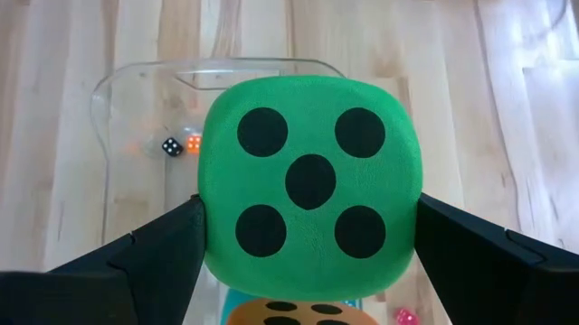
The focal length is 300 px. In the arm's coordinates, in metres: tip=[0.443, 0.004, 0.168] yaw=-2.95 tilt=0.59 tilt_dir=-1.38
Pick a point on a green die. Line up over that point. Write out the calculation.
Green die: at (310, 167)
Going straight down, the gripper lands at: (315, 212)
Gap right in the image ≈ -0.002 m
Gap up in the image ≈ 0.014 m
Image right, in the arm's axes = (cos(yaw), sin(yaw)) = (cos(-2.95), sin(-2.95)) = (-0.982, -0.190)
Image up, in the arm's axes = (-sin(yaw), cos(yaw)) = (0.190, -0.982)
Move = gap right × image right + gap up × image up = -0.002 × (-0.982, -0.190) + 0.014 × (0.190, -0.982) = (0.005, -0.013) m
Target = tip + move = (0.443, 0.004) + (0.005, -0.013) = (0.448, -0.009) m
Distance to move = √(0.005² + (-0.013)²) = 0.014 m
Already lined up (within 0.02 m)? 0.014 < 0.02, so yes
